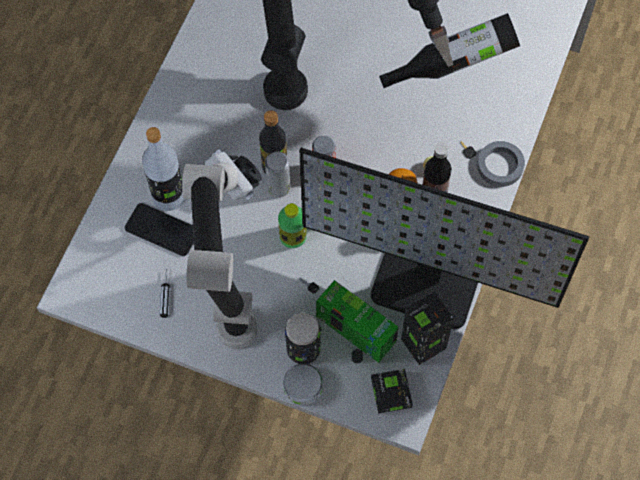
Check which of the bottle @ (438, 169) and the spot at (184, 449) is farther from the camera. the spot at (184, 449)
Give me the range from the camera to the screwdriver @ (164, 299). 9.6 ft
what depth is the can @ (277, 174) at 9.7 ft
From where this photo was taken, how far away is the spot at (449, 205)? 8.5 ft
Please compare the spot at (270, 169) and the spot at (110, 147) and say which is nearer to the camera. the spot at (270, 169)
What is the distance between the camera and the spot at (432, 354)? 9.4 ft
